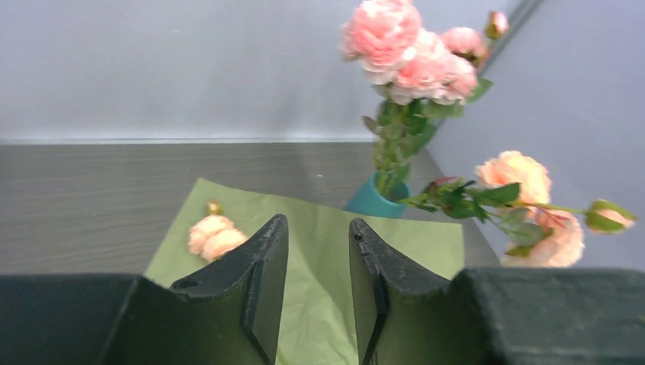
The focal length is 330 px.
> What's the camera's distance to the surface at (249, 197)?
65.6 cm.
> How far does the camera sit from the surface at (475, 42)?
43.6 cm.
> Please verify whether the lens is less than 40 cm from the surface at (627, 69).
No.
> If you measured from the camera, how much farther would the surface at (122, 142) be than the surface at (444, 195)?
26.9 cm.
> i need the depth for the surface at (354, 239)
11.8 cm.
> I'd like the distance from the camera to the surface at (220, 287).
7.1 cm.
